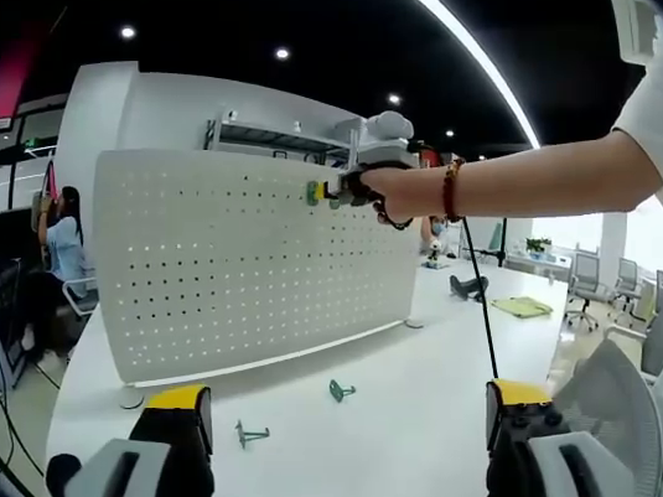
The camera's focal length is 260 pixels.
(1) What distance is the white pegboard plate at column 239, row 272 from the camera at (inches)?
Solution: Depth: 16.0in.
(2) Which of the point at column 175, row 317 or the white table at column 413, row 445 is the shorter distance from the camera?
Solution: The white table at column 413, row 445 is nearer the lens.
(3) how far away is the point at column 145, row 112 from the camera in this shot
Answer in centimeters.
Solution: Estimated at 190.1cm.
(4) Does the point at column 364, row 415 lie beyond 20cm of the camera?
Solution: yep
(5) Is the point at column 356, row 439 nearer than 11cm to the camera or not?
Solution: nope
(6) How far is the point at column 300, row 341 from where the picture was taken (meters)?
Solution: About 0.499m.
